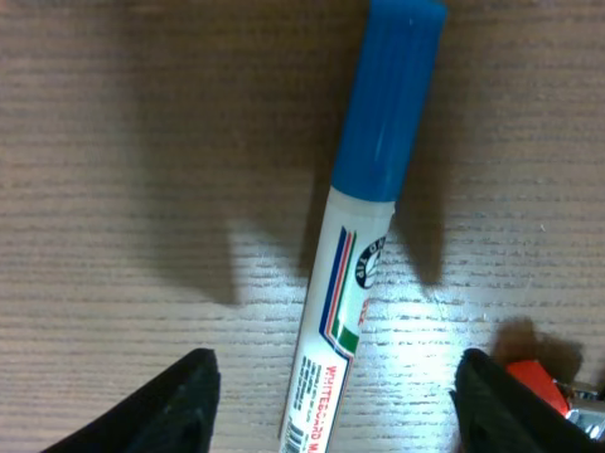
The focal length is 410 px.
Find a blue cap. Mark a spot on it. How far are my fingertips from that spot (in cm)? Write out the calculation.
Where the fingertips would meet: at (328, 371), depth ≈ 9.5 cm
Blue cap: at (388, 107), depth ≈ 7.9 cm
Forward = object depth - fingertip depth = 7.9 - 9.5 = -1.6 cm
Right of the fingertips ≈ 1.2 cm
Down from the fingertips ≈ -5.7 cm
Total distance = √(forward² + right² + down²) = √((-1.6)² + 1.2² + (-5.7)²) = 6.0 cm
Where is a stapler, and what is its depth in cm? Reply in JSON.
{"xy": [569, 397], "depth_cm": 11.0}
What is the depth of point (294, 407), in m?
0.110
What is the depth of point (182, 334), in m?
0.117
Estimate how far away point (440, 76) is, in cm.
8.9
